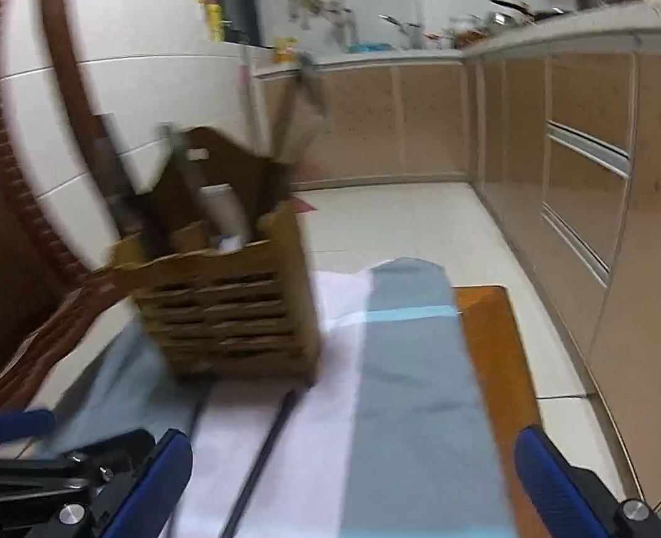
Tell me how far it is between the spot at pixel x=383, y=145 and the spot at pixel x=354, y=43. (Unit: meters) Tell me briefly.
approx 0.84m
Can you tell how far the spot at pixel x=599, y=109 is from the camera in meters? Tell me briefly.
0.57m, roughly.
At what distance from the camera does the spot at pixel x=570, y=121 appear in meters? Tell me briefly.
Approximately 0.72m.
